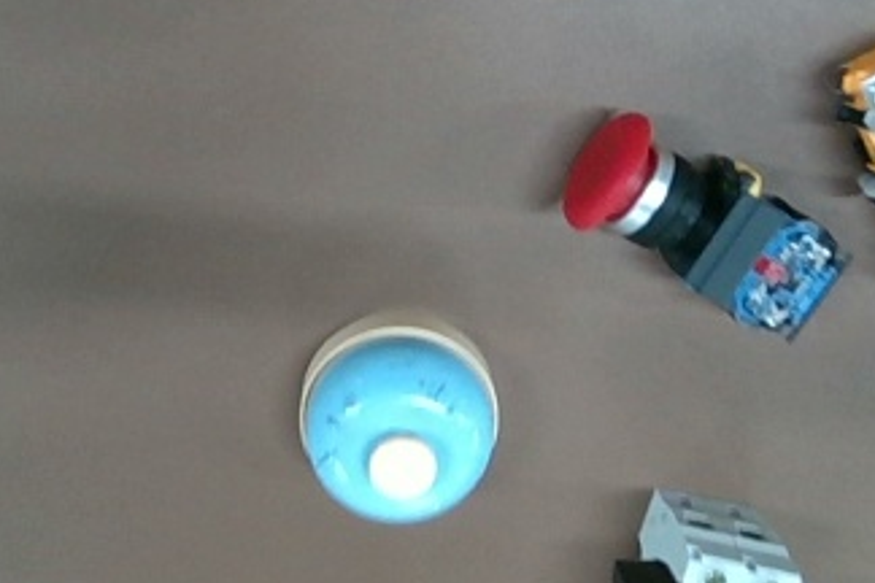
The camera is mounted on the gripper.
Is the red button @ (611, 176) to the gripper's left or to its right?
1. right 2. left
1.
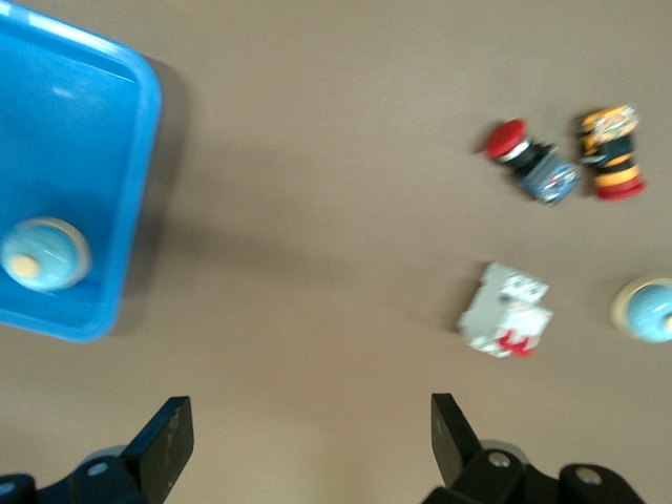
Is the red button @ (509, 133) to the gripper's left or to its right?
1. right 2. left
1.
